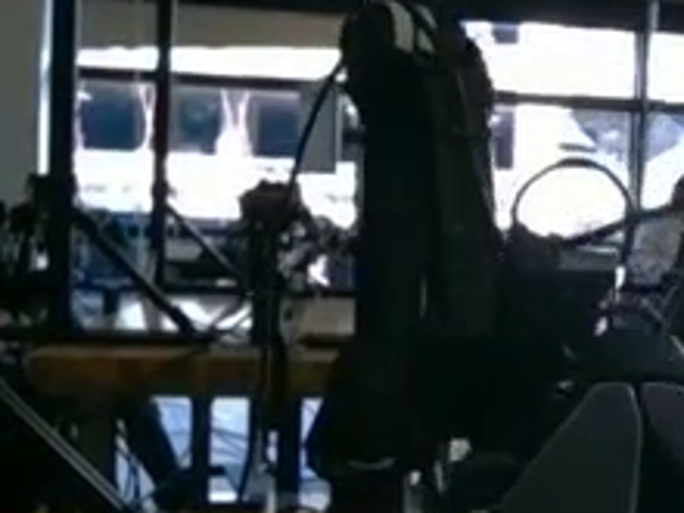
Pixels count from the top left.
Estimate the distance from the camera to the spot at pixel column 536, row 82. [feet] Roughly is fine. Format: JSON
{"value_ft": 14}
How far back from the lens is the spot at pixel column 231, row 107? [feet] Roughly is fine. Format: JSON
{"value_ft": 13}
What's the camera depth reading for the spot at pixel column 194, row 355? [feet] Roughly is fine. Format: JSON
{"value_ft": 6}
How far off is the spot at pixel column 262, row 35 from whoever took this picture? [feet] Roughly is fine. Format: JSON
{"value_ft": 14}
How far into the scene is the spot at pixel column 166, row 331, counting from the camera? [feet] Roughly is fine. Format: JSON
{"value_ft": 6}
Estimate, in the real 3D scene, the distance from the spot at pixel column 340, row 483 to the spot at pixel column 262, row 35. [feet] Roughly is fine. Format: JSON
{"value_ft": 12}
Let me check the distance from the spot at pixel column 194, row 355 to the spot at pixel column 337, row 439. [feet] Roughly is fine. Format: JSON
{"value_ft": 3}
